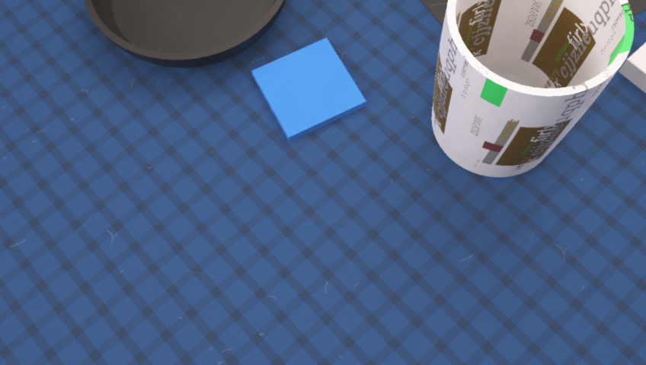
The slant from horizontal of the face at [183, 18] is 0°.
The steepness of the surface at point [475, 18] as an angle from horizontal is 87°.
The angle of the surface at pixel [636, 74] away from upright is 0°.
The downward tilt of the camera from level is 67°.
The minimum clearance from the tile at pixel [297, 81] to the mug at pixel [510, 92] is 1.7 in.
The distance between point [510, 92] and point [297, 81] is 6.4 in.
